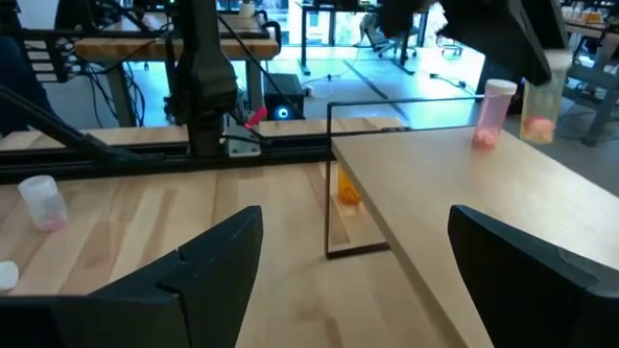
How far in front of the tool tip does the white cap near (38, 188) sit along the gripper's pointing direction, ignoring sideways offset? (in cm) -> 24.6 centimeters.
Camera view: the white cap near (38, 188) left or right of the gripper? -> Left.
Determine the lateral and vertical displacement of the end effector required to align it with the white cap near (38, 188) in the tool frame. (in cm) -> Left: 34.3 centimeters; down: 10.2 centimeters.
